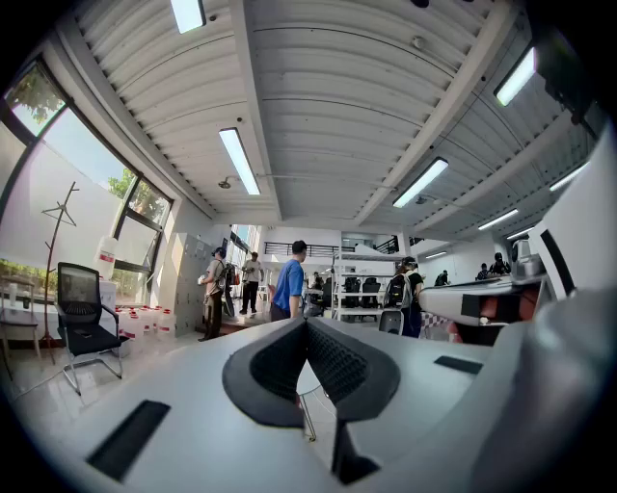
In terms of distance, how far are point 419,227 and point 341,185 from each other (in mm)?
2833

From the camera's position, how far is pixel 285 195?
2874 millimetres

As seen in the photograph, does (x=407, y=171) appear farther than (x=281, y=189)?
No

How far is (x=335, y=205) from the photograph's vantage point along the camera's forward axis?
3.13m

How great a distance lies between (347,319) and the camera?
140.86 inches

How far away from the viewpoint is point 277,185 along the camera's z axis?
98.69 inches

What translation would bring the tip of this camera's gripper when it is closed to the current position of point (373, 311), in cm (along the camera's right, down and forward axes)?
(143.6, 125.9, 261.0)

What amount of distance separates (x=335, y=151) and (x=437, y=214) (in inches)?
122.77

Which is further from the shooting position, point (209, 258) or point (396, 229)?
point (396, 229)

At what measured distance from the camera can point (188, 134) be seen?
4.434ft

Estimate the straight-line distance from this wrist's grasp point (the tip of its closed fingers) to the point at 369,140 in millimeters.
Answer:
2165

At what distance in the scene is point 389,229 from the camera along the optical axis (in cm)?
367.7

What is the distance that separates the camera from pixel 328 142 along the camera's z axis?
5.321ft

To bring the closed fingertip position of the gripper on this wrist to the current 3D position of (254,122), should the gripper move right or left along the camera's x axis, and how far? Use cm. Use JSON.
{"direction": "left", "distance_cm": 53.1}

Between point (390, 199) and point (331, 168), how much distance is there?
1544 millimetres

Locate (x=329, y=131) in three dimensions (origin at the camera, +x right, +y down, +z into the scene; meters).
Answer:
(0.304, -1.416, 1.465)

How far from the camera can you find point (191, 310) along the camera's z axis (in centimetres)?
225.5

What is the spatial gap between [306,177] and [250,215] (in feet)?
6.67

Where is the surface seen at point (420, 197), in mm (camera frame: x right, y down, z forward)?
(1971, -858, 2000)

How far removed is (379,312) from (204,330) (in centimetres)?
353.2

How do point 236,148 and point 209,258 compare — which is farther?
point 209,258

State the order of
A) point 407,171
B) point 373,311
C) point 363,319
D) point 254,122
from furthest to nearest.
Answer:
point 363,319, point 373,311, point 407,171, point 254,122

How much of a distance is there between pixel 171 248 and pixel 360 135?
346.1 cm

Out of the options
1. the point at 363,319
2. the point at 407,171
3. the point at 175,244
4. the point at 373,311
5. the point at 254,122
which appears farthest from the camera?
the point at 363,319

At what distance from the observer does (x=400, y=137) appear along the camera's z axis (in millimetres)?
1363

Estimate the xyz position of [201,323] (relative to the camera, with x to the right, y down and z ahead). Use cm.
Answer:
(-217.1, 157.9, 250.2)

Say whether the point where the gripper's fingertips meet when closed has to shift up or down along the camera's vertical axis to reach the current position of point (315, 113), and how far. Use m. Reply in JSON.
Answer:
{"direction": "up", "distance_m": 1.537}
